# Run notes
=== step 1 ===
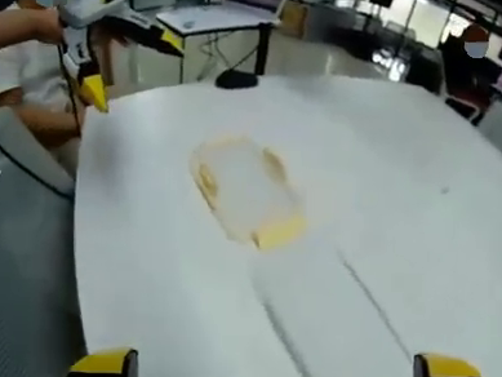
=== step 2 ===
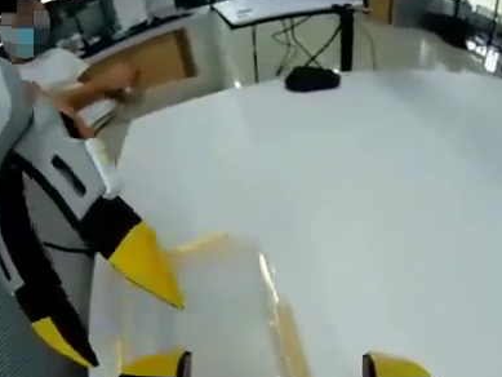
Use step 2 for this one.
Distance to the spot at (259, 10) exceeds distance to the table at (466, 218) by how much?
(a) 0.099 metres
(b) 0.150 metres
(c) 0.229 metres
c
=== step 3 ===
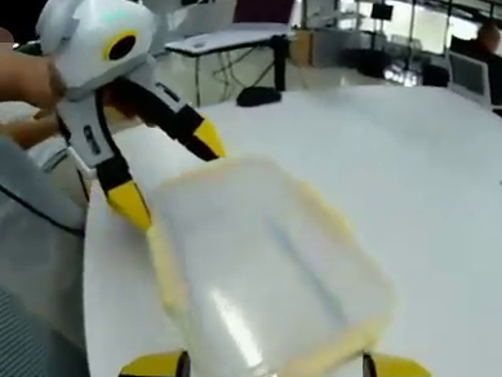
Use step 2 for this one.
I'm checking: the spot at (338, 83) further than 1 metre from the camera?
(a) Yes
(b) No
b
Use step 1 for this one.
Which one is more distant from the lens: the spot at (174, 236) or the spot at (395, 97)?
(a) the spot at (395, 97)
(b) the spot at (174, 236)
a
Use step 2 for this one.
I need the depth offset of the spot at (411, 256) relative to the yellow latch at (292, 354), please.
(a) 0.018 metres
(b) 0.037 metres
b
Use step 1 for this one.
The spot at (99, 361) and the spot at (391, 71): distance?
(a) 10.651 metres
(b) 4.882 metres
b
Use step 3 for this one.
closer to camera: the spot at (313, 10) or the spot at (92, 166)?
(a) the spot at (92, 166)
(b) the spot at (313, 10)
a
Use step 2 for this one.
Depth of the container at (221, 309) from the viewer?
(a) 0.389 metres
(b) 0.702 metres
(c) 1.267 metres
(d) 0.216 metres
d
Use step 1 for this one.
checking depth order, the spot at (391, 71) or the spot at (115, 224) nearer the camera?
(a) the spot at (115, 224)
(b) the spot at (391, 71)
a
